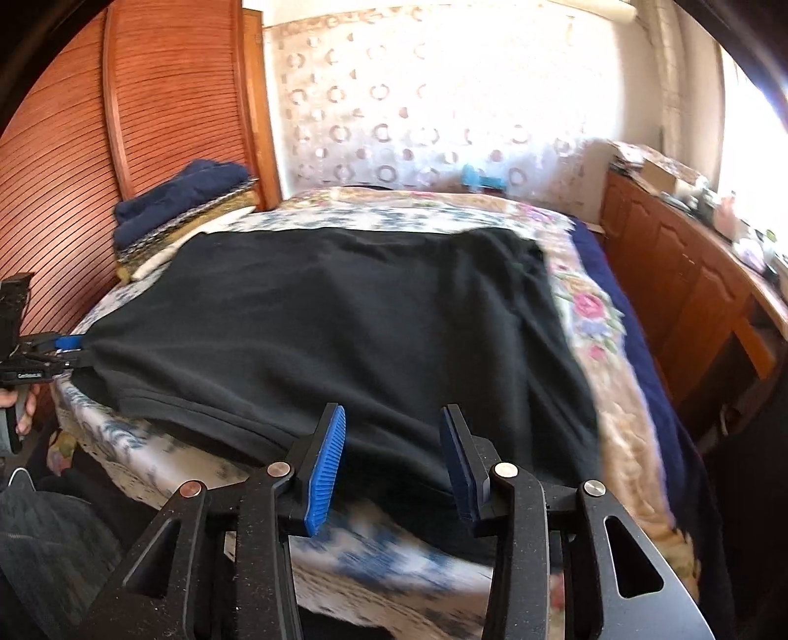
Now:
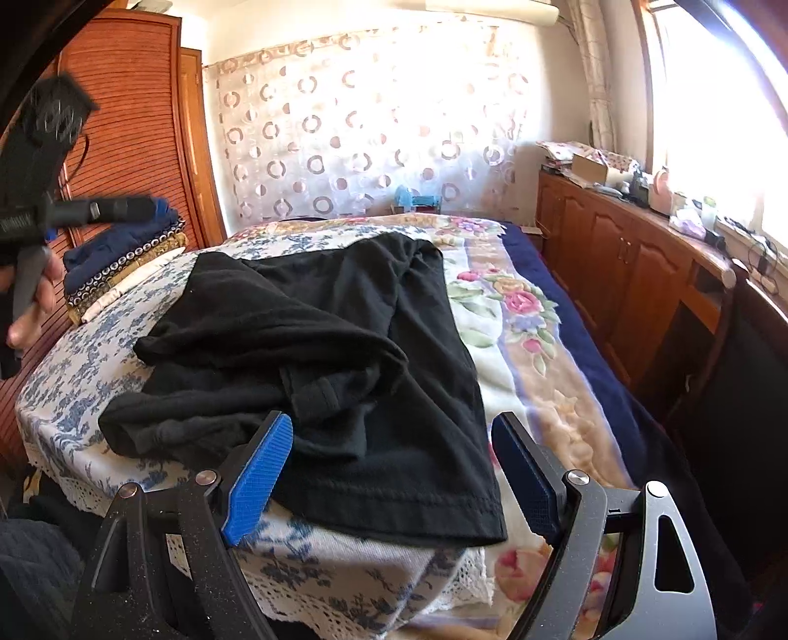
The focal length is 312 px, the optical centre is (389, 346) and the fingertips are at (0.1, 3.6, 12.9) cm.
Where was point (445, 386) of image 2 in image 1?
[568, 406]
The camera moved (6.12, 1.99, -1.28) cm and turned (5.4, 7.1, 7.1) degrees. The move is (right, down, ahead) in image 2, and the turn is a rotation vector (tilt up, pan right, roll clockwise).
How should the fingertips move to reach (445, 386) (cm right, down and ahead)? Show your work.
In image 1: (568, 406)
Lens distortion: too large to triangulate
Depth by eye ≈ 19.0 cm
Right of the camera = (x − centre x) × depth ÷ focal length = (445 − 389) × 19.0 ÷ 312 = 3.4 cm
Down from the camera = (y − centre y) × depth ÷ focal length = (386 − 346) × 19.0 ÷ 312 = 2.4 cm
From the fingertips = (right, down, depth) − fingertips = (3.4, 2.4, 19.0) − (0.1, 3.6, 12.9) = (3.3, -1.2, 6.1) cm
If I closed now, would that point be between the fingertips? no
